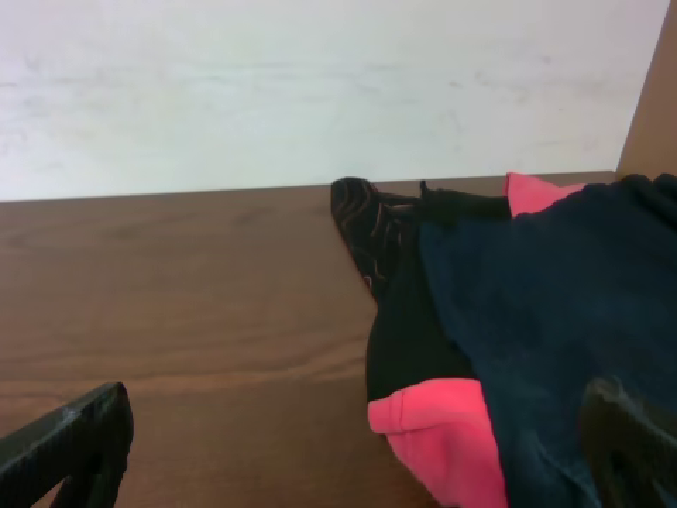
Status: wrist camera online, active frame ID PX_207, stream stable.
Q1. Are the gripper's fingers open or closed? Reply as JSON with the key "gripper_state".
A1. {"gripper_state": "open"}

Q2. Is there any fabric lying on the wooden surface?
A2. Yes, there is.

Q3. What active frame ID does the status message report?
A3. The active frame ID is PX_207.

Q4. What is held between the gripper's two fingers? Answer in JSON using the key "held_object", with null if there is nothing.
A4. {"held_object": null}

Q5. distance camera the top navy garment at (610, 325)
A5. 32.5 centimetres

